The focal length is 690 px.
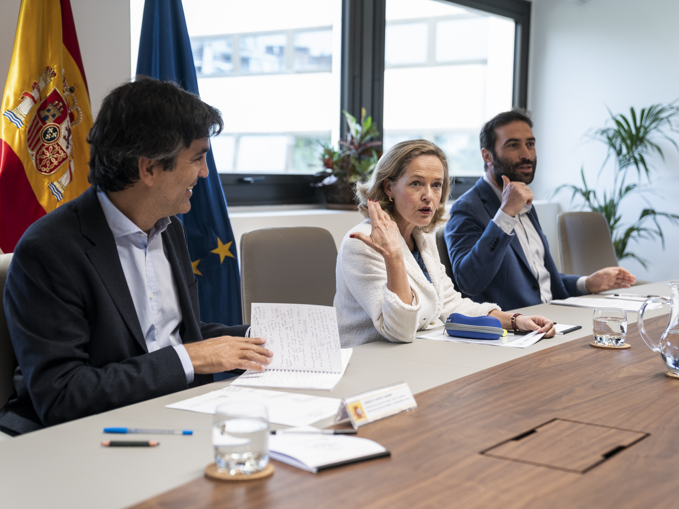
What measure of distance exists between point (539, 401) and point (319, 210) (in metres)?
2.86

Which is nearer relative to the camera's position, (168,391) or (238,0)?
(168,391)

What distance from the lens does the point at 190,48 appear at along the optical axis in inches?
112

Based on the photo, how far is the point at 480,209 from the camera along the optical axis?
2.83 metres

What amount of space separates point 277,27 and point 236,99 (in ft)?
1.70

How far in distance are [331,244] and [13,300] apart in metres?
1.29

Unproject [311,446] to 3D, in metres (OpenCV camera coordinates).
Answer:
(-0.04, 0.27, 0.96)

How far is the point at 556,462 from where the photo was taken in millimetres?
938

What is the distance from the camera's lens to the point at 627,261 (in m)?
5.28

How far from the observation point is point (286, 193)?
4085 millimetres

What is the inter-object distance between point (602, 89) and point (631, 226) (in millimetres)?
1076

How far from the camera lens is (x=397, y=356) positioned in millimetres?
1665

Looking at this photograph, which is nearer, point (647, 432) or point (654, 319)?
point (647, 432)

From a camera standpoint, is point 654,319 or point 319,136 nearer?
point 654,319

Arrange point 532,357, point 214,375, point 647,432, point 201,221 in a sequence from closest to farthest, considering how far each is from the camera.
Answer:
point 647,432 < point 532,357 < point 214,375 < point 201,221

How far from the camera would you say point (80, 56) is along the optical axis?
242 cm

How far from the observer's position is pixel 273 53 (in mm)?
3926

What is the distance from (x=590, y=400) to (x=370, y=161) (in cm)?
267

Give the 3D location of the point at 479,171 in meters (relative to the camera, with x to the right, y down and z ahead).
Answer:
(1.12, -0.66, 5.54)

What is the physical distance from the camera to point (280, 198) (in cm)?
405

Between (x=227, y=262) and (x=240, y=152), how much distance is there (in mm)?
1095

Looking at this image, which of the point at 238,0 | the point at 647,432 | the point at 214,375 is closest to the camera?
the point at 647,432

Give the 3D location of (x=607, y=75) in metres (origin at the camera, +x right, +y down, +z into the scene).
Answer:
(2.02, -1.35, 5.22)
